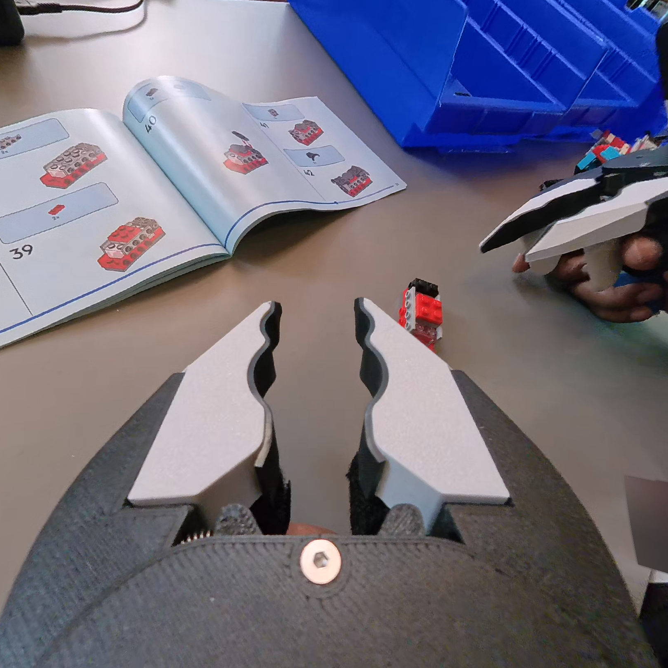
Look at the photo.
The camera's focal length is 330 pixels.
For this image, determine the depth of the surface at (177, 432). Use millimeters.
Roughly 74 mm.
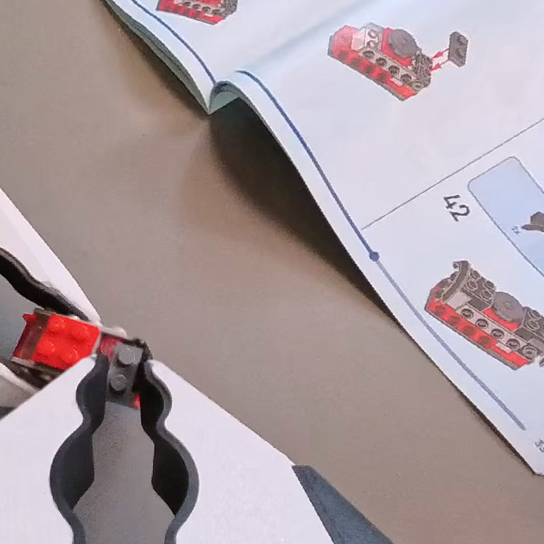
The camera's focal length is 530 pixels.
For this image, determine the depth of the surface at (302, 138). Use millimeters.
Roughly 210 mm.
